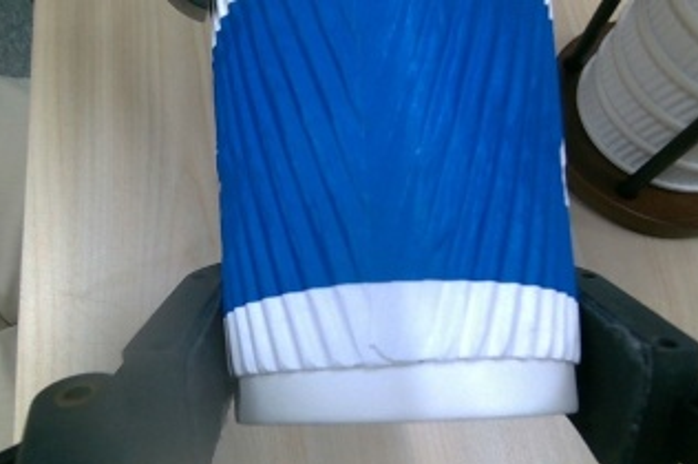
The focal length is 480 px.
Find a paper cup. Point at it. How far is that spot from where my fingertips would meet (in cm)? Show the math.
Where the fingertips would meet: pixel (381, 292), depth ≈ 11.2 cm
Paper cup: pixel (400, 306), depth ≈ 6.0 cm
Forward = object depth − fingertip depth = 6.0 − 11.2 = -5.2 cm
Right of the fingertips ≈ -0.2 cm
Down from the fingertips ≈ -0.1 cm
Straight-line distance = √(forward² + right² + down²) = √((-5.2)² + (-0.2)² + (-0.1)²) = 5.2 cm
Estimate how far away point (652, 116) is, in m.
0.169
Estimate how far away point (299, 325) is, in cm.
6.2
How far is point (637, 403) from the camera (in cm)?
6.6
